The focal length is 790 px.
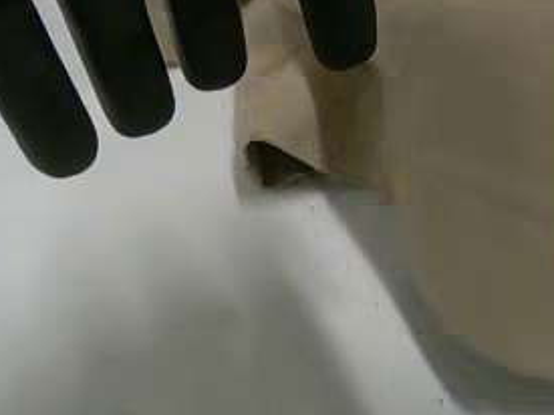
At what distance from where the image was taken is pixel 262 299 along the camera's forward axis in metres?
0.35

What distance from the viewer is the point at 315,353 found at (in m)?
0.33

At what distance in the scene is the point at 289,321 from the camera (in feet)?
1.12

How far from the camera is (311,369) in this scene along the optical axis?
12.61 inches

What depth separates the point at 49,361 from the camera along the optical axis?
337 millimetres

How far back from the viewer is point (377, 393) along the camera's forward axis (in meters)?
0.31

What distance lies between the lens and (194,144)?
0.45 metres

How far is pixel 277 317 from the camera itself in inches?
13.52

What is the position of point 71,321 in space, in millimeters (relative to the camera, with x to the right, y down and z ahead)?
(-91, 51, 354)

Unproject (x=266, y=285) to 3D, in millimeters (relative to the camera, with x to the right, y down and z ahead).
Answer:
(-4, 35, 359)

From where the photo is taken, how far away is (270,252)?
0.38 metres
